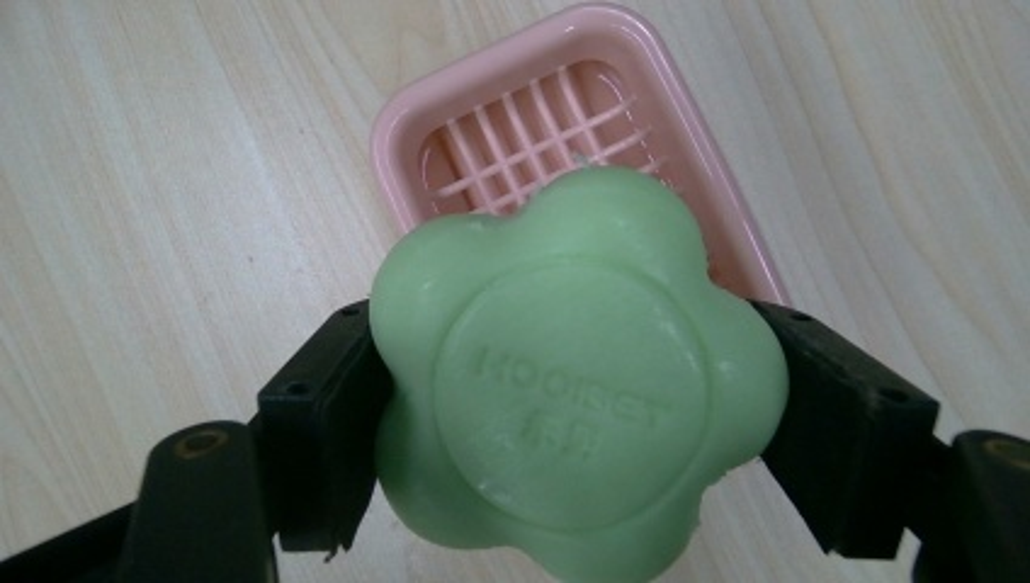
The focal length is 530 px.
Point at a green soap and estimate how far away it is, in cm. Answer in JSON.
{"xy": [589, 370], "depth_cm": 6.7}
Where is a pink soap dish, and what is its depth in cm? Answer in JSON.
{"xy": [567, 100], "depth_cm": 15.4}
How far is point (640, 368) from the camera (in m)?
0.07
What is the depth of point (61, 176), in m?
0.18
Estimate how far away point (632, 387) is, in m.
0.07
